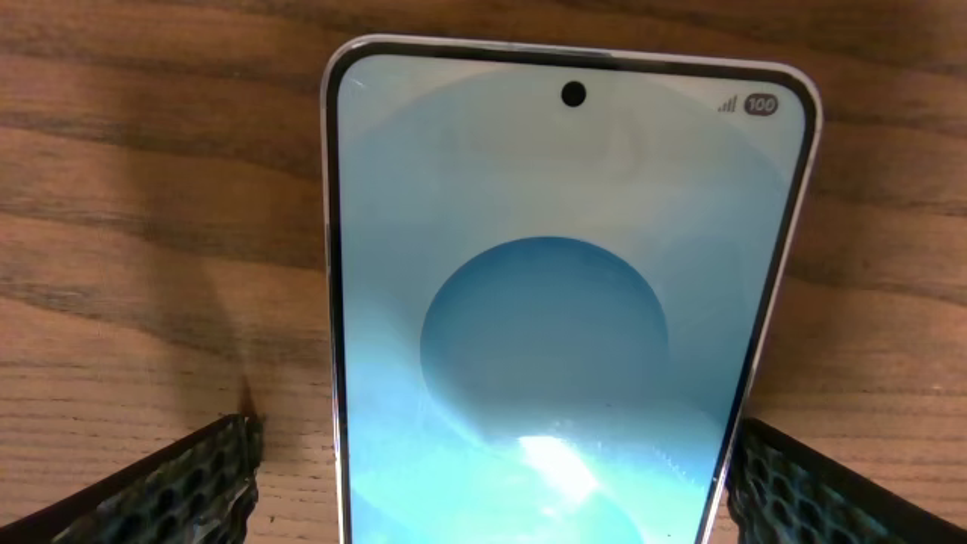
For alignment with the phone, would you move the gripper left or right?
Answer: Right, no doubt.
